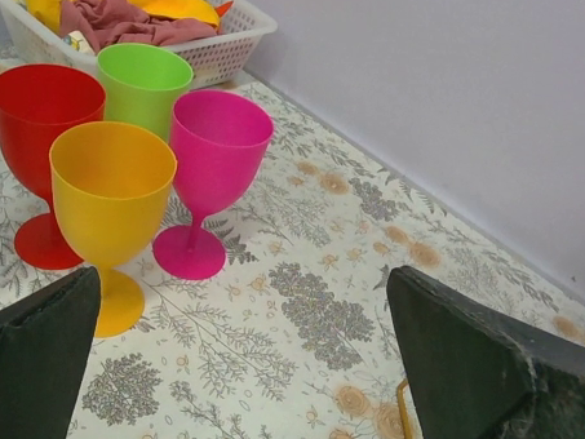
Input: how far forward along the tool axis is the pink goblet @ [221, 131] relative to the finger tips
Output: approx. 27.1 centimeters
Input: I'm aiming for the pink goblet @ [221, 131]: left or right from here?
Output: left
